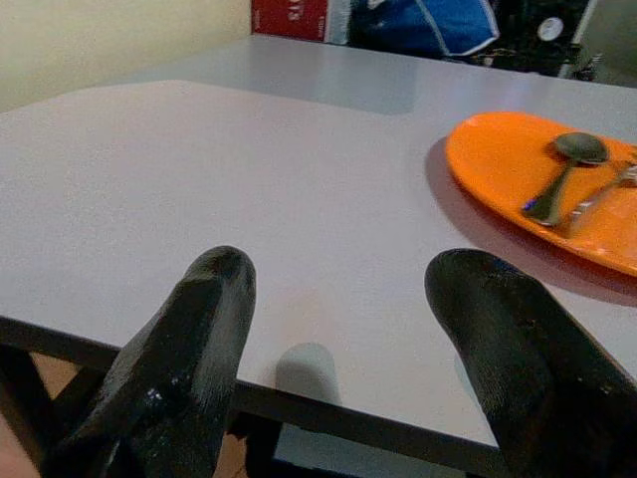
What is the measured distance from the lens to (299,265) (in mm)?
188

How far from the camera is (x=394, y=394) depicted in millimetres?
137

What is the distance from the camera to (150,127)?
12.42 inches

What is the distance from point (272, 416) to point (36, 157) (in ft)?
0.750

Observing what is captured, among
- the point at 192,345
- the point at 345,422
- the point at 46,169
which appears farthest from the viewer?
the point at 46,169

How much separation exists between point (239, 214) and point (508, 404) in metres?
0.172

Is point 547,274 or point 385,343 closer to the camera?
point 385,343

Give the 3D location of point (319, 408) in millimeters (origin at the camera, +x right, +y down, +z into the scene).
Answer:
(1, 58, 135)

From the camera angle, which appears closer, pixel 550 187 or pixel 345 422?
pixel 345 422

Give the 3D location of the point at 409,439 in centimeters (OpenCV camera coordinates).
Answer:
(3.0, 6.7, 13.2)

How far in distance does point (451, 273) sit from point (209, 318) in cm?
5.6

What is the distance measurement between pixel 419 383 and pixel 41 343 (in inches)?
5.54

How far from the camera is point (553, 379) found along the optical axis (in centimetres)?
6.0

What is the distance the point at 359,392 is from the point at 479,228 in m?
0.132

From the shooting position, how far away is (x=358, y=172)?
27.9cm

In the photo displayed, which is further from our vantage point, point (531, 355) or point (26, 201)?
point (26, 201)

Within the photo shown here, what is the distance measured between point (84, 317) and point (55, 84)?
347 mm

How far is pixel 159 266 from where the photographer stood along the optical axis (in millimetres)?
178

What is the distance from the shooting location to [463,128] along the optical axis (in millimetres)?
329

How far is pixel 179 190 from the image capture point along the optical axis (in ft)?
0.772

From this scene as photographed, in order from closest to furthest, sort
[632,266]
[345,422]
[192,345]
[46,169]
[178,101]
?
[192,345], [345,422], [632,266], [46,169], [178,101]

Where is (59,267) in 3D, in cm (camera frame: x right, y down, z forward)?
(-11.1, 1.4, 17.2)

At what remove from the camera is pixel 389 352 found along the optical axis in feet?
0.498
